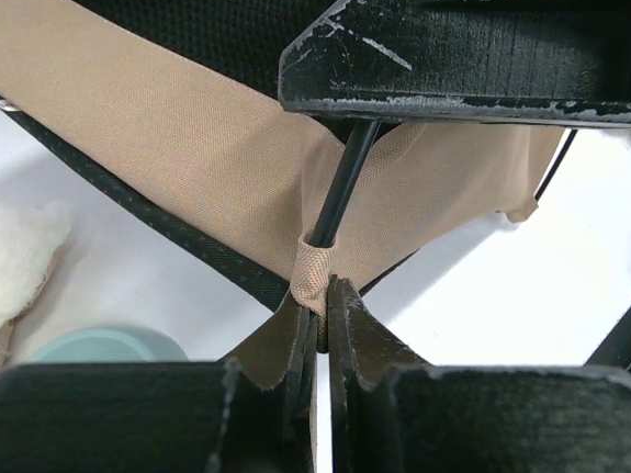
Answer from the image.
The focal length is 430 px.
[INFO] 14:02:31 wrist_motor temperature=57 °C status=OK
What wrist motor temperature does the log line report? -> The log line reports a wrist motor temperature of 57 °C.
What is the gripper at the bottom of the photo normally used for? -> It is used for grasping and holding objects.
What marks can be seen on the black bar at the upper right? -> Pale scratches and scuffs
Using depth, how far is the spot at (346, 181) from the small tan pole pocket at (310, 269) in cm? -> 2.6 centimeters
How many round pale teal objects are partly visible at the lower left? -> One
